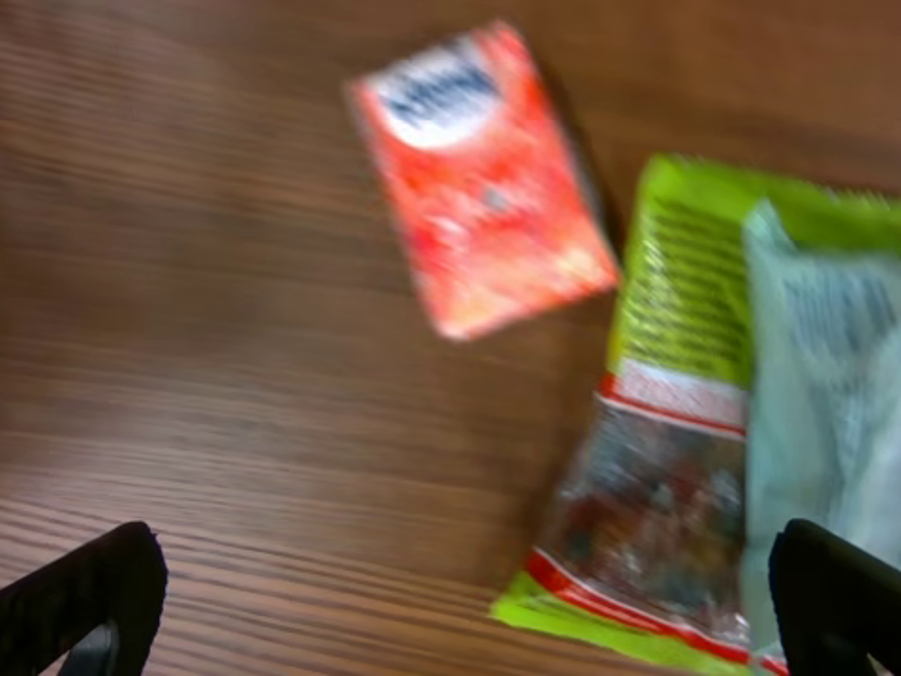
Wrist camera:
Q: With only rightward moves allowed in the camera's view, which of the pale blue packet at (875,406) or the small red packet at (483,179) should be moved to close the gap between them?
A: the small red packet
Q: Is a leftward move in the image the correct choice for getting from the pale blue packet at (875,406) to the small red packet at (483,179)?
A: yes
